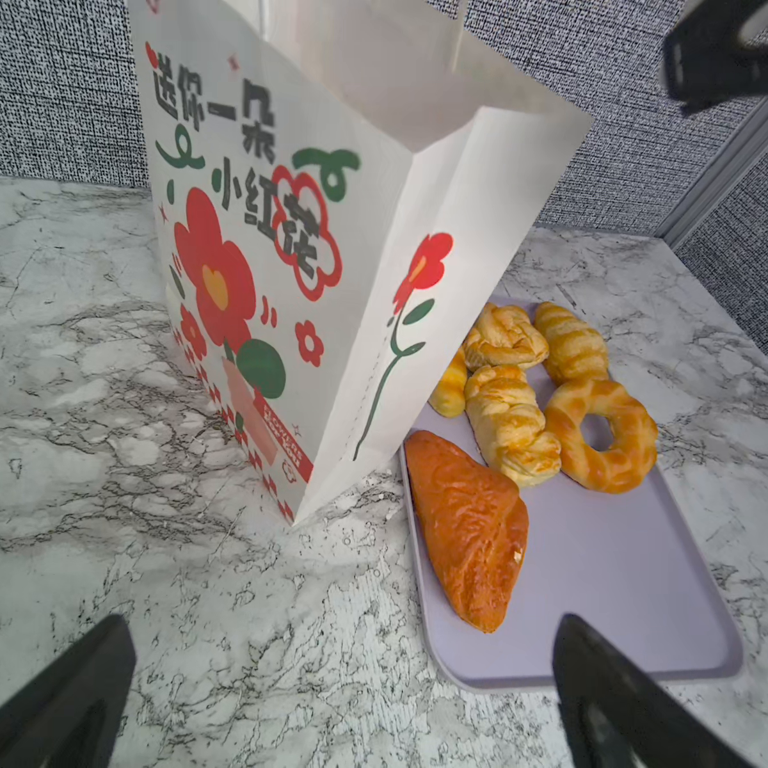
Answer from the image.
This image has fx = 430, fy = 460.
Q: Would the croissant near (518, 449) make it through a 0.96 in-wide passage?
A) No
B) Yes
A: A
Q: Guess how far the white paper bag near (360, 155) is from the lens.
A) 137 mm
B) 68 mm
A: A
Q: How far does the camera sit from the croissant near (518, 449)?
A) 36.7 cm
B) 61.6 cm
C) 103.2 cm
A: A
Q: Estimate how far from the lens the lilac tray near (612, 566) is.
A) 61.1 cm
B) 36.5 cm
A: B
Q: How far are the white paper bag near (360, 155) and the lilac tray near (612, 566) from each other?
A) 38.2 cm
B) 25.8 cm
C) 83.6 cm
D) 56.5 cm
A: A
